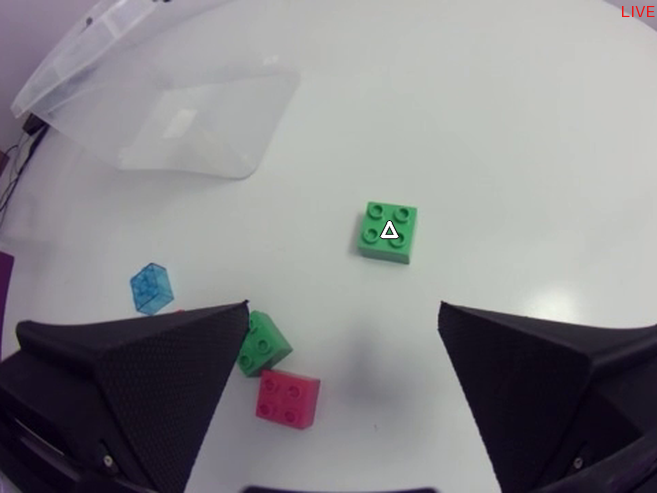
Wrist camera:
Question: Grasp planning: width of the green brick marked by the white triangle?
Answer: Approx. 3.3 centimeters

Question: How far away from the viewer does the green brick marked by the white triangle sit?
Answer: Approx. 18.7 centimeters

